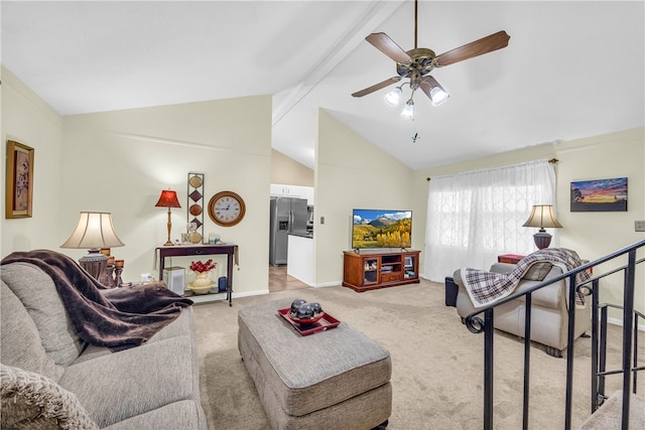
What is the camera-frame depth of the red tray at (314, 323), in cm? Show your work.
Opposite edges: (278, 314), (340, 322)
Actual size parallel to the image plane ~ 40.2 cm
Apparent size = sqrt((340 - 278)**2 + (322 - 314)**2) = 63 px
Focal length ~ 280 px
Depth = focal length * actual size / apparent size = 280 * 40.2 / 63 = 178.7 cm
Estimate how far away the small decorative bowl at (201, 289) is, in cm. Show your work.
Opposite edges: (188, 286), (215, 284)
Actual size parallel to the image plane ~ 33.5 cm
Apparent size = sqrt((215 - 188)**2 + (286 - 284)**2) = 27 px
Depth = focal length * actual size / apparent size = 280 * 33.5 / 27 = 347.4 cm
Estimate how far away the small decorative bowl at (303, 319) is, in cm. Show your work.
Opposite edges: (286, 314), (324, 313)
Actual size parallel to the image plane ~ 23.7 cm
Apparent size = sqrt((324 - 286)**2 + (314 - 313)**2) = 38 px
Depth = focal length * actual size / apparent size = 280 * 23.7 / 38 = 174.6 cm
